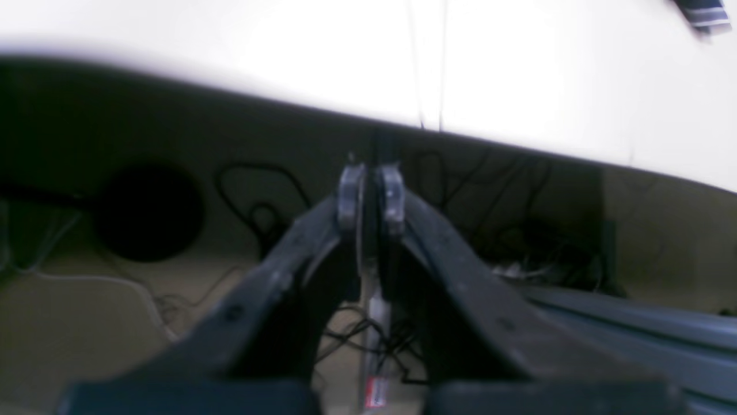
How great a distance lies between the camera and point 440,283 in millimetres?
66

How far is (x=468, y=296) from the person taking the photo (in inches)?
2.41

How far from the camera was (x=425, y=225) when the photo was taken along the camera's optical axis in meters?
0.08

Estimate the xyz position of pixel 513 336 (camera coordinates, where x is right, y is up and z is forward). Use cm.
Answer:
(2.3, -2.1, 5.2)

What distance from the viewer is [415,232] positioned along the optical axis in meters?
0.08

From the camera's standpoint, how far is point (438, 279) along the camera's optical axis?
0.222ft

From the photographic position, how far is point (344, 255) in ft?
0.28

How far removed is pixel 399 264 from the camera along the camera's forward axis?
0.09m

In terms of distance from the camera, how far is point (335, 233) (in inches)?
3.28

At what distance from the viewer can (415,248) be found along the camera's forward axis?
0.256 ft
